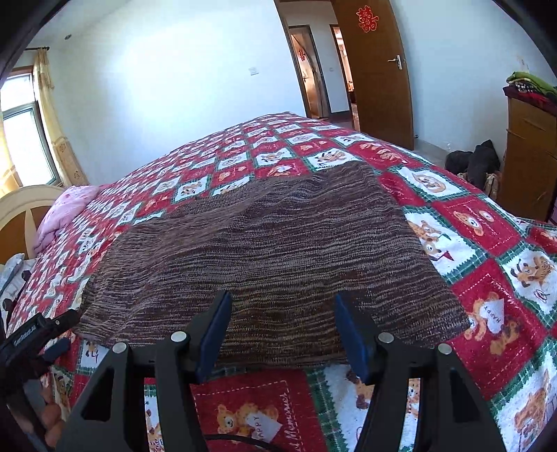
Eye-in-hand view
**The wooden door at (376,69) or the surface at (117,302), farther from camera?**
The wooden door at (376,69).

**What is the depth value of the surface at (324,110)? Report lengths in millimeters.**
3492mm.

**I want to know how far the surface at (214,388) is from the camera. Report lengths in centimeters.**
11.6cm.

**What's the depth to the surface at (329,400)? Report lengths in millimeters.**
98mm.

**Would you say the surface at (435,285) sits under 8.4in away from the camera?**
Yep.

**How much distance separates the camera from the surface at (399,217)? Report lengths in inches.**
6.7in.

